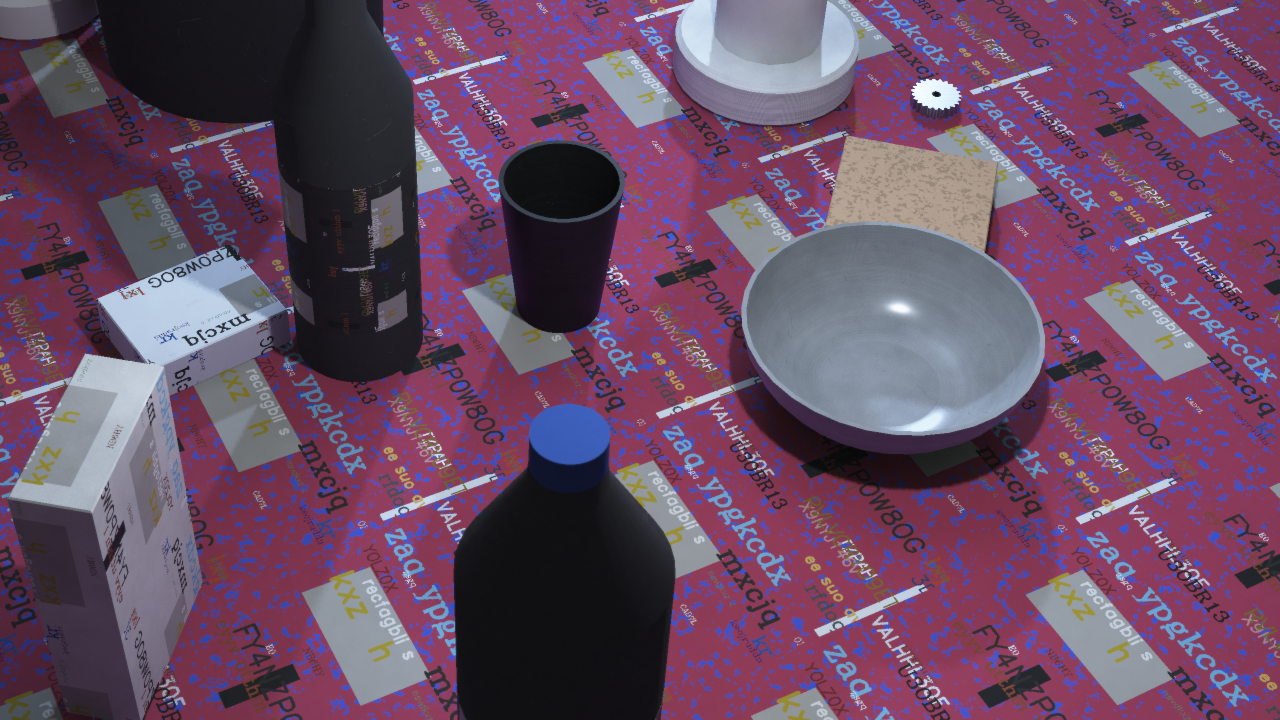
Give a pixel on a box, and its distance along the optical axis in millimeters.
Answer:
(914, 189), 1267 millimeters

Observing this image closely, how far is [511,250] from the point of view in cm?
115.8

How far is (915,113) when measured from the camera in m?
1.363

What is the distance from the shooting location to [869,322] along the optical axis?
1.204m

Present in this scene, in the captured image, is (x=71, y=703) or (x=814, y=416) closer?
(x=71, y=703)

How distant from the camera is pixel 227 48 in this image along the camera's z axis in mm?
1271

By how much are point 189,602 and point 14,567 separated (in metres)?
0.102

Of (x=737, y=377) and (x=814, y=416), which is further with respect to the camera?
(x=737, y=377)

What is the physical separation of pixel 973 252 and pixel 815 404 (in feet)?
0.452

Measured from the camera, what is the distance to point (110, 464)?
0.882 metres

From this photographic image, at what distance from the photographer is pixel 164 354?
3.693 ft

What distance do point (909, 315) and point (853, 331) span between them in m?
0.037

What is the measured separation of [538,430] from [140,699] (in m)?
0.362

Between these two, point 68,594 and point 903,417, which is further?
point 903,417

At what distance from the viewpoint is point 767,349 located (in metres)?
1.161

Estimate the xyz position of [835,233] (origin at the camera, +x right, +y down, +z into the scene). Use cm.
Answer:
(12.0, -7.7, 119.2)

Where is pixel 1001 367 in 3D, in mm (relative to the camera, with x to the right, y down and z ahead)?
(215, 4, 1160)

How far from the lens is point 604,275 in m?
1.177
